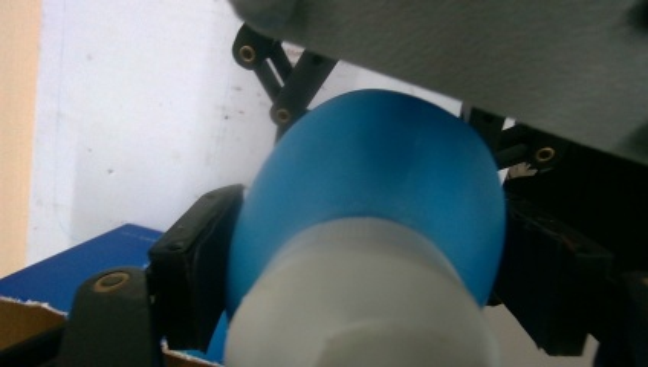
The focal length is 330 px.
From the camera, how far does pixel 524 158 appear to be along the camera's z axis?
0.087 metres

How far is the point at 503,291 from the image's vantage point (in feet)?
0.331

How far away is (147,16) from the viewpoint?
33.2cm

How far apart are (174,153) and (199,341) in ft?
1.020

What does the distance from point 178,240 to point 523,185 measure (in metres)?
0.356

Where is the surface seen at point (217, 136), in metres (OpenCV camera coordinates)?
(-0.113, -0.050, 0.353)

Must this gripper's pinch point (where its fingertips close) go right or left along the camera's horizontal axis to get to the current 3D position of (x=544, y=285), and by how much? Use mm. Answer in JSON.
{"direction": "right", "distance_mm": 46}

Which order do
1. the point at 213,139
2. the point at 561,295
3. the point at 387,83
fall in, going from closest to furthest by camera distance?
the point at 561,295
the point at 387,83
the point at 213,139

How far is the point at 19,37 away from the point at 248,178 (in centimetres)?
28.5

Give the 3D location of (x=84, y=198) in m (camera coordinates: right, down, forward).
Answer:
(-0.276, 0.016, 0.380)

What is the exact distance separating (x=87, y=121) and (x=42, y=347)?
0.366 metres

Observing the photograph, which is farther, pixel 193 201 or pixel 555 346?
pixel 193 201

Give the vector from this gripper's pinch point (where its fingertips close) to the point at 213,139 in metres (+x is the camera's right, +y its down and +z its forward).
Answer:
(-0.128, -0.055, 0.240)

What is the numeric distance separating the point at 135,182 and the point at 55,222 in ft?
0.383

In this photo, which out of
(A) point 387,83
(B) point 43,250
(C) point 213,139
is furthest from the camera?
(B) point 43,250

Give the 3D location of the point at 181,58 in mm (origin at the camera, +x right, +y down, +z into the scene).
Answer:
(-147, -128, 338)

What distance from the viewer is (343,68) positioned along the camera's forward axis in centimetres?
32.8

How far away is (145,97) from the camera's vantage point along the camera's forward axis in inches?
13.76

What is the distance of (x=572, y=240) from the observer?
3.14 inches

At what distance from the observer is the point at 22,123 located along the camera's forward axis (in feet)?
1.216

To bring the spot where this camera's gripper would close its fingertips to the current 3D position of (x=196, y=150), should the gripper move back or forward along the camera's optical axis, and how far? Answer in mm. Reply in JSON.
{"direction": "forward", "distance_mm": 244}

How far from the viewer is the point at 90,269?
0.913ft

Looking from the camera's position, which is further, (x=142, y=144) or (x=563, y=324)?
(x=142, y=144)

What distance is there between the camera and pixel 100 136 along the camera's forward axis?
0.363 meters

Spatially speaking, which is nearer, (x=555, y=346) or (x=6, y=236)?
(x=555, y=346)

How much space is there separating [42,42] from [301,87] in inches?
15.99

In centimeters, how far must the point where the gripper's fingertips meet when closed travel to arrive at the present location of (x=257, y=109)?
25.7
